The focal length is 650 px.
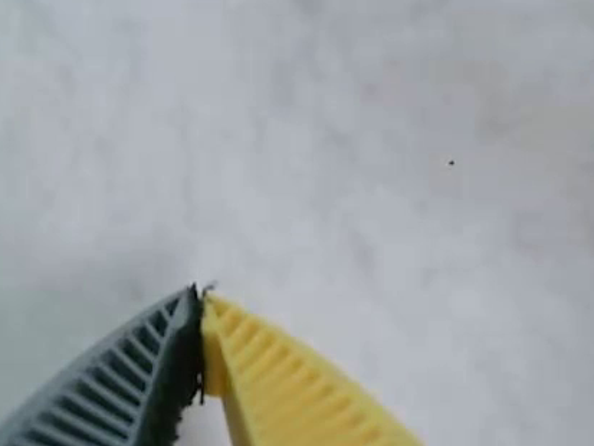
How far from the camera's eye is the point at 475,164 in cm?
16.9

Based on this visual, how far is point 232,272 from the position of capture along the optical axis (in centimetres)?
16.5

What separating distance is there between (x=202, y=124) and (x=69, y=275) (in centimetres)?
5.3

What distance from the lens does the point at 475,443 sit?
15.7 centimetres

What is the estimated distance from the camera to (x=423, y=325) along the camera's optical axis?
0.532ft

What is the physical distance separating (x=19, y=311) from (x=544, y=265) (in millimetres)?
132

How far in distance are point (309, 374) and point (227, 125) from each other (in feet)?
0.274

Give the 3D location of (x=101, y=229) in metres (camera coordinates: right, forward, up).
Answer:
(-0.051, 0.167, -0.002)

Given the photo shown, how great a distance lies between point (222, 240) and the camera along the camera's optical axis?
166mm

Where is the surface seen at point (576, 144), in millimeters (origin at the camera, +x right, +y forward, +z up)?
(70, 170, 20)

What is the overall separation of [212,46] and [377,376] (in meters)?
0.096

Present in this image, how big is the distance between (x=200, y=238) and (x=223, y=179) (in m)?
0.017

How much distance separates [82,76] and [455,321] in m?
0.117

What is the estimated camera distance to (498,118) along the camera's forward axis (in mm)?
171

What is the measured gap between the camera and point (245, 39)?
17.5cm

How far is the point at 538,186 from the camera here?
0.551 feet

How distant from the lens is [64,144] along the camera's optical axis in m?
0.171

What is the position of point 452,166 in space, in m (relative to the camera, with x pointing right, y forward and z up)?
(0.039, 0.169, 0.015)
